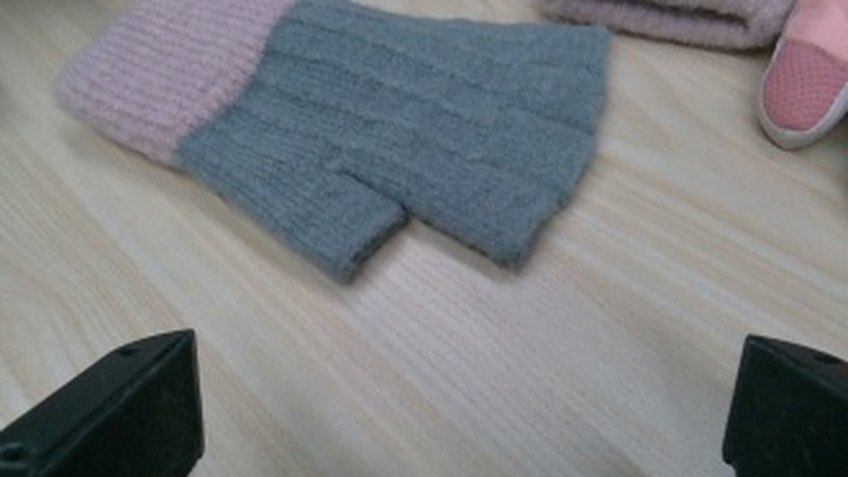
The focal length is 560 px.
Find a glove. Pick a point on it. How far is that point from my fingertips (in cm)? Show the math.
Where the fingertips would meet: pixel (450, 350), depth ≈ 11.2 cm
Glove: pixel (357, 116), depth ≈ 16.3 cm
Ahead = object depth − fingertip depth = 16.3 − 11.2 = 5.1 cm
Right of the fingertips ≈ -2.3 cm
Down from the fingertips ≈ -6.5 cm
Straight-line distance = √(ahead² + right² + down²) = √(5.1² + (-2.3)² + (-6.5)²) = 8.6 cm
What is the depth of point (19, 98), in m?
0.191
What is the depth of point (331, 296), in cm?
14.4
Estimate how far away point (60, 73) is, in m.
0.185
